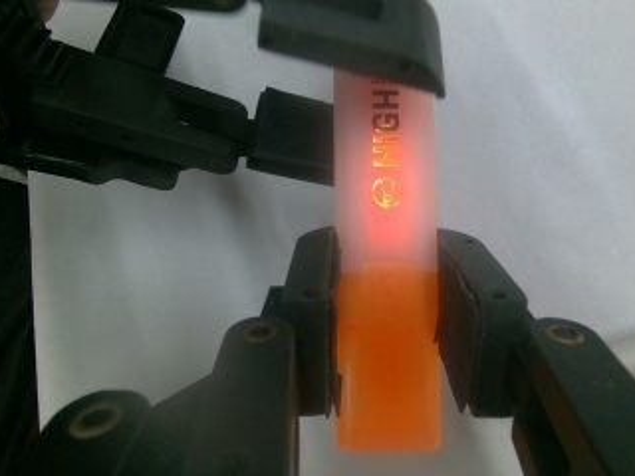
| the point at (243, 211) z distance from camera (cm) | 17.0 |
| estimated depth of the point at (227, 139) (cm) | 12.0 |
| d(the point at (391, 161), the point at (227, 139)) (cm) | 5.5 |
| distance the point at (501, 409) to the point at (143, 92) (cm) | 11.2 |
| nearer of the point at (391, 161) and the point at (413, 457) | point at (391, 161) |
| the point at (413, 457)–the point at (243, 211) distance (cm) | 10.5 |
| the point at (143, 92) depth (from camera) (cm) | 11.7 |
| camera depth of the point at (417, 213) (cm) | 8.2 |
